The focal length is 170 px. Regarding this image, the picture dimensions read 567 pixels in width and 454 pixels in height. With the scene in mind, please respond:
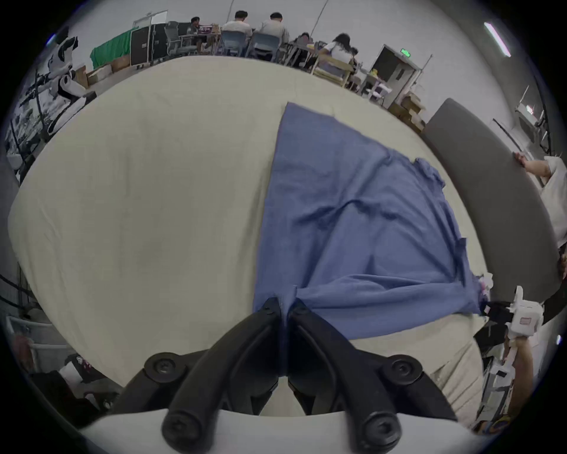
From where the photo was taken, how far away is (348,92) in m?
0.714

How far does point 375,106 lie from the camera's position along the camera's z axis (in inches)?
29.67

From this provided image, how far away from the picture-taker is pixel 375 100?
311.6cm

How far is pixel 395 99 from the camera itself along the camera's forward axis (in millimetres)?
3829
